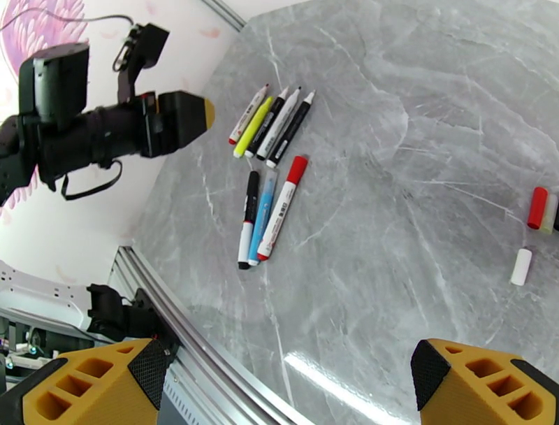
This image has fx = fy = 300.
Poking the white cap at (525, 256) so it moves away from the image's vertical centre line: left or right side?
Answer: left
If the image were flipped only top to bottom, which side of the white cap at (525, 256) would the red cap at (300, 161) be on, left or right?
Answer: left
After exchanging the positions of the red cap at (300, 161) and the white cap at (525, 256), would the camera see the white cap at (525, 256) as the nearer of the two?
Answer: no
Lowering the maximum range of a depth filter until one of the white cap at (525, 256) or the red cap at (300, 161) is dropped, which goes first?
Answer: the red cap
